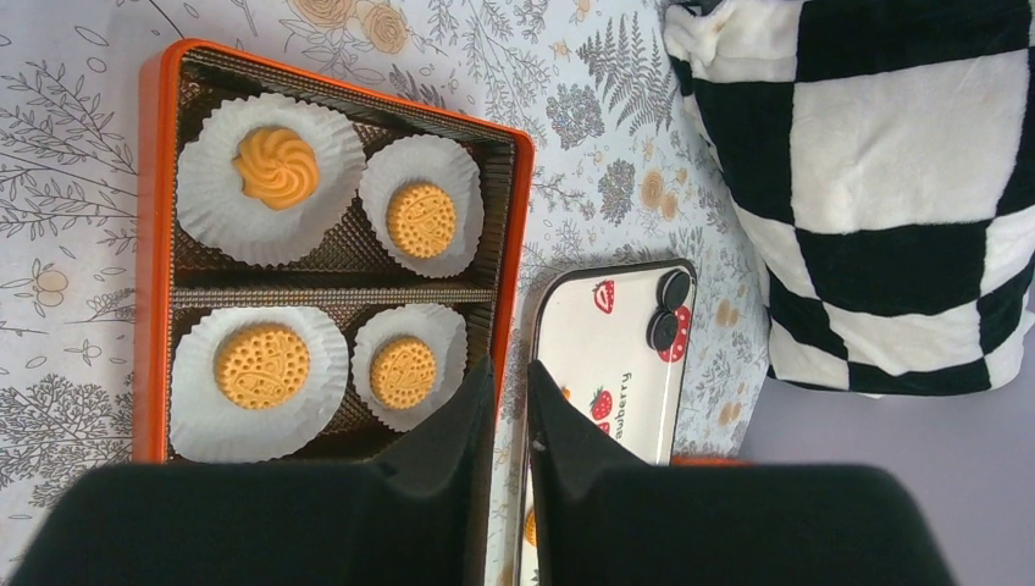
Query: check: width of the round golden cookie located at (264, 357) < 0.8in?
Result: No
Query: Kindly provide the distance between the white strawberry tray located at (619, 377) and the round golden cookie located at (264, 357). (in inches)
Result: 14.8
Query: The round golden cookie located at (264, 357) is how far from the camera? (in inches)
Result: 11.2
